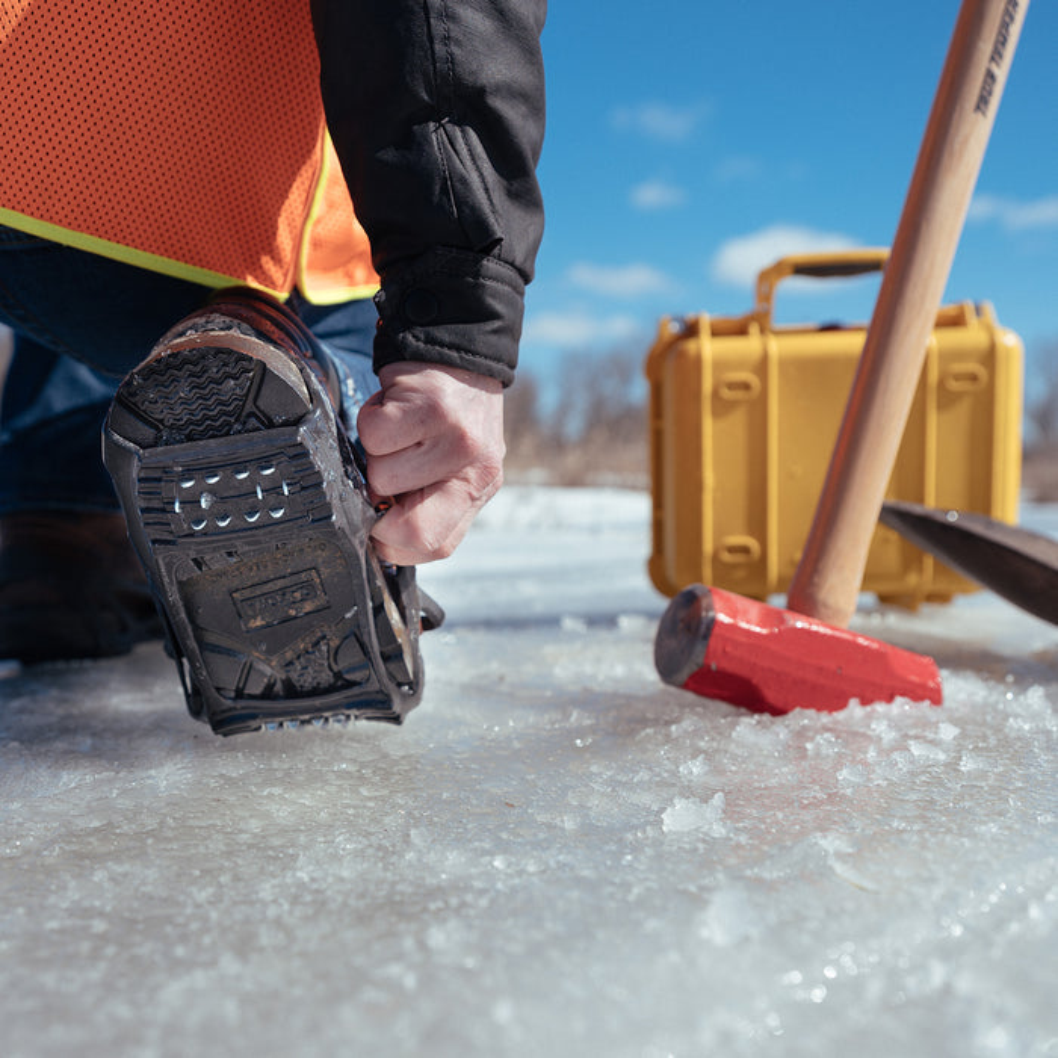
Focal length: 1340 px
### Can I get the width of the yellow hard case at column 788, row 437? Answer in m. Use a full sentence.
The physical width of the yellow hard case at column 788, row 437 comes out to 0.388 m.

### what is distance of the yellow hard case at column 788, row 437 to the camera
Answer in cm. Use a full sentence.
The range from the camera to the yellow hard case at column 788, row 437 is 139.2 cm.

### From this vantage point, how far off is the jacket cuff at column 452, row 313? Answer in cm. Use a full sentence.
The jacket cuff at column 452, row 313 appears at a camera distance of 82.4 cm.

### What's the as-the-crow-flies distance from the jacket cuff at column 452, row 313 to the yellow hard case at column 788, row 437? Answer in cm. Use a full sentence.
The jacket cuff at column 452, row 313 and the yellow hard case at column 788, row 437 are 65.1 cm apart.

